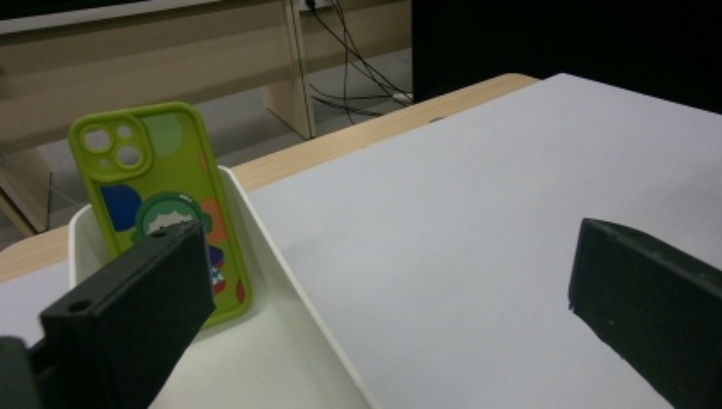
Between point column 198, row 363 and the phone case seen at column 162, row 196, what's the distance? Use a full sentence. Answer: distance from point column 198, row 363 to the phone case seen at column 162, row 196 is roughly 4.4 inches
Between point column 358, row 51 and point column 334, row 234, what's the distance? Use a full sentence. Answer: distance from point column 358, row 51 to point column 334, row 234 is roughly 64.7 inches
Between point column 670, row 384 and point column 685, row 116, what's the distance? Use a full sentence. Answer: distance from point column 670, row 384 to point column 685, row 116 is roughly 22.1 inches
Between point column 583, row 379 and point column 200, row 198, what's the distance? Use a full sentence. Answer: distance from point column 583, row 379 to point column 200, row 198 is roughly 10.4 inches
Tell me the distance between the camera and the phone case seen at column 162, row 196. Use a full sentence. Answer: Seen from the camera, the phone case seen at column 162, row 196 lies at a depth of 9.3 inches.
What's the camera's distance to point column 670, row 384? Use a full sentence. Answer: Judging by eye, point column 670, row 384 is 2.7 inches from the camera.
